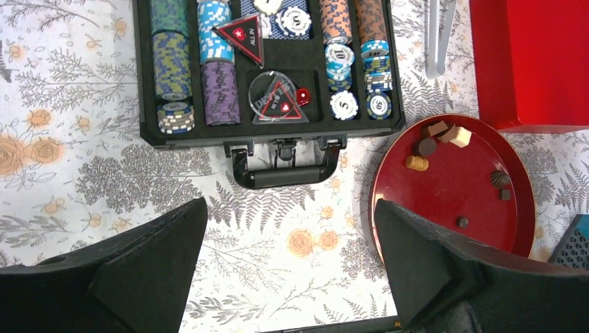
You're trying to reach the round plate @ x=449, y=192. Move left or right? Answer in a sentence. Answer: Relative to my fingers, the round plate @ x=449, y=192 is on my right.
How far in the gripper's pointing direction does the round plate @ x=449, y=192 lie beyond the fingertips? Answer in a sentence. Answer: Only counting the approach direction, the round plate @ x=449, y=192 is forward of the fingertip plane by 7.8 inches.
